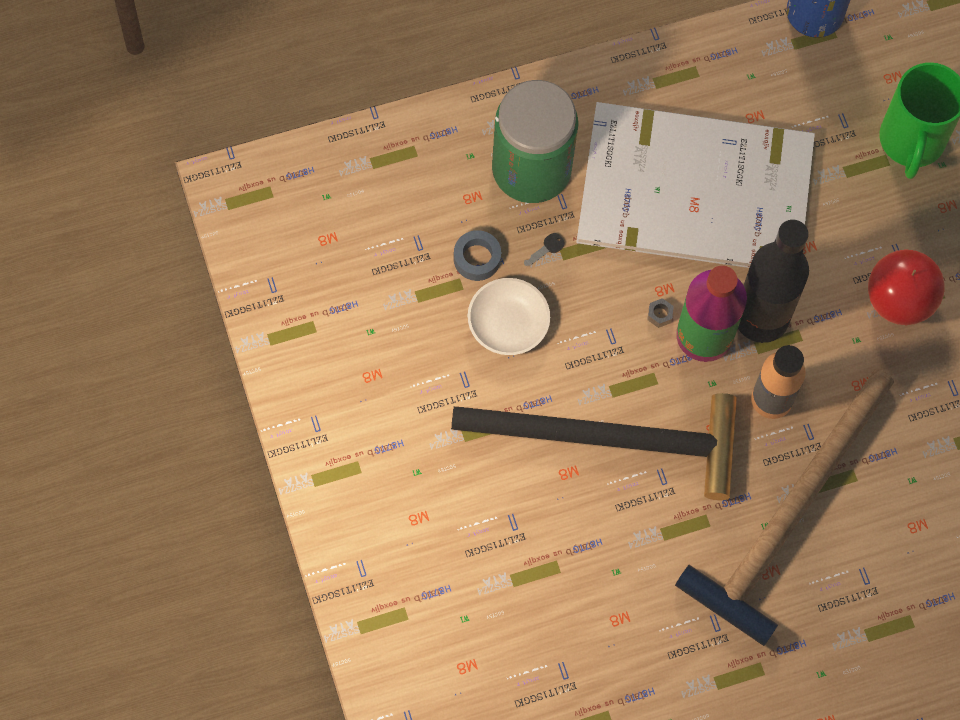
### What's the range from the camera to the point at (98, 214) (metres)? Round it.
3.6 m.

### How far does the point at (738, 592) lie from the point of view of this shot (metres)? Round it.
2.5 m.

### How much is the distance from the bottle at (779, 382) to the jar at (534, 141) (metres)? Round it.
0.4 m.

### Find the depth of the book at (691, 184). Measure in metres. Round it.
2.6 m.

